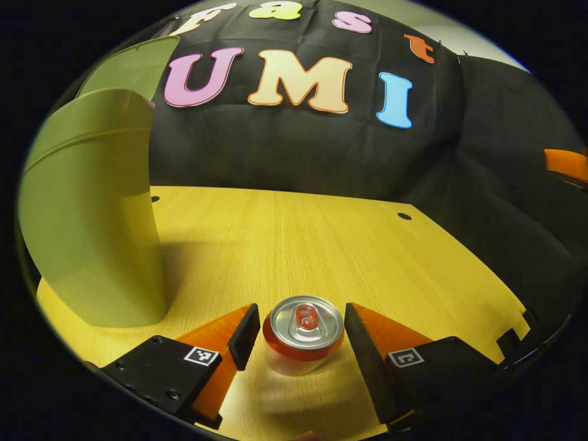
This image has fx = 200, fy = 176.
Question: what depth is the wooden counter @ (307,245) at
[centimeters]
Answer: 38.1 centimeters.

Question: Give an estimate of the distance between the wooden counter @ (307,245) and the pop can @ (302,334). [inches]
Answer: 10.9 inches.

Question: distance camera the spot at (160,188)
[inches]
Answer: 22.1 inches.

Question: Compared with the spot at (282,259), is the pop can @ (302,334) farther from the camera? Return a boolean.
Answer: False

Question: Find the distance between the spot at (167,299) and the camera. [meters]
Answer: 0.206 meters.

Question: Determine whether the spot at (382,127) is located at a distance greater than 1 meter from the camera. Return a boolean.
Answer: False

